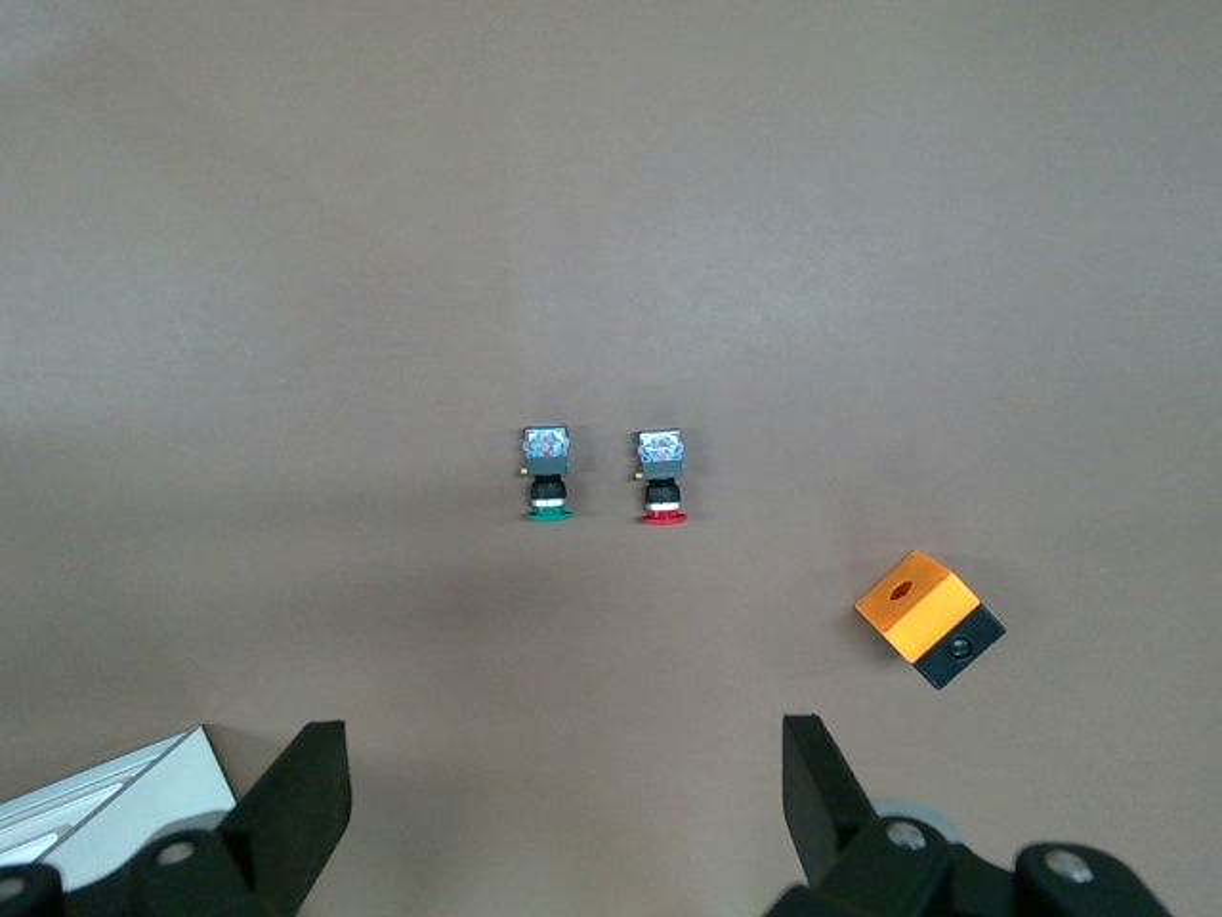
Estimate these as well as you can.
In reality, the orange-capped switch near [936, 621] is 9.3 cm wide.
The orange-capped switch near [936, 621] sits 56.8 cm from the camera.
